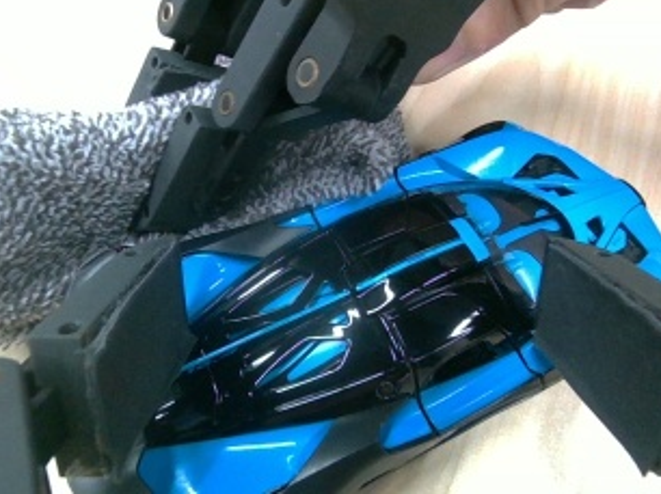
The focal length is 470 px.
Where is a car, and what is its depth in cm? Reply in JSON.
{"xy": [361, 298], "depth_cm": 10.1}
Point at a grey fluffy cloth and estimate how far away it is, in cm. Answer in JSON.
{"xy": [1, 190], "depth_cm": 9.1}
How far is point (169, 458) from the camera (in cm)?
8.5
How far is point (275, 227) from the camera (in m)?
0.114
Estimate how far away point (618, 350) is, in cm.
6.8
